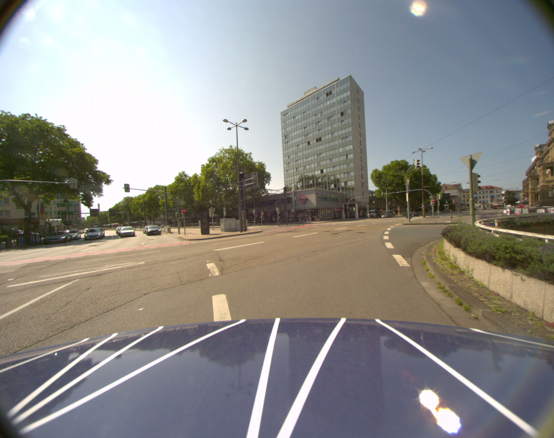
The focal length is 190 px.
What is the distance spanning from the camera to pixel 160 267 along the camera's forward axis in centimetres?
719

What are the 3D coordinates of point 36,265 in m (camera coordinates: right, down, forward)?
(-11.70, 2.14, 9.41)

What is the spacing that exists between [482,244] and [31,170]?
4526cm

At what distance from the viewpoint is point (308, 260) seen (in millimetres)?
7253

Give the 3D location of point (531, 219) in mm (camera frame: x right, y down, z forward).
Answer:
(13196, -97, 10131)

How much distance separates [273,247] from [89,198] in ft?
135

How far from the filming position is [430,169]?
2660 inches

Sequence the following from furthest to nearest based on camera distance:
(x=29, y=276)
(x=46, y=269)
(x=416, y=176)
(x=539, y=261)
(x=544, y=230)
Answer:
(x=416, y=176) > (x=544, y=230) > (x=46, y=269) > (x=29, y=276) > (x=539, y=261)

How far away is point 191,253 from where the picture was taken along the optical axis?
9.92 meters

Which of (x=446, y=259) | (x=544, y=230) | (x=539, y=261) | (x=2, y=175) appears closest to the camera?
(x=539, y=261)

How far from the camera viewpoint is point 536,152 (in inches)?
2180

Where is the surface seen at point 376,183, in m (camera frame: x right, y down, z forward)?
(38.76, -14.81, 76.70)

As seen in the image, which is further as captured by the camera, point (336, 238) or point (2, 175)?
point (2, 175)

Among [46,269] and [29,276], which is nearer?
[29,276]

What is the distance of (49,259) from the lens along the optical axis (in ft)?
36.6

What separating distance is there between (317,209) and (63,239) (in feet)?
156

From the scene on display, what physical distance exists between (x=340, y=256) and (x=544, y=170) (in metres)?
64.0

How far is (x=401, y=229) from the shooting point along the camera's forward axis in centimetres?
1670

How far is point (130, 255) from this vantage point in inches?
433

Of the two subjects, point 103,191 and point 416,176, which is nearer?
point 103,191

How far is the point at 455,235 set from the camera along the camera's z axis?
18.6 feet

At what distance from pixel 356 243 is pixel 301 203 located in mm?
43461

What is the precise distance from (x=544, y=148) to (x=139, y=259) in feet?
295
